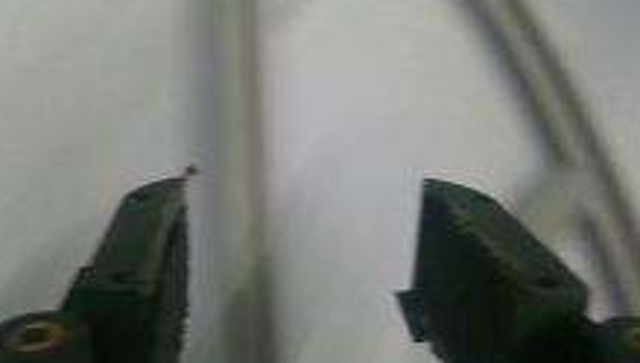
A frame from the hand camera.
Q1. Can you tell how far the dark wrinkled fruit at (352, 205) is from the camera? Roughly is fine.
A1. I can't see the dark wrinkled fruit here.

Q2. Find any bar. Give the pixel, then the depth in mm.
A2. (238, 60), 172mm

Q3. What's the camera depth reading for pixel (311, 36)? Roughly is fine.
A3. 181mm

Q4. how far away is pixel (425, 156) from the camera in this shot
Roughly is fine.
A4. 172mm

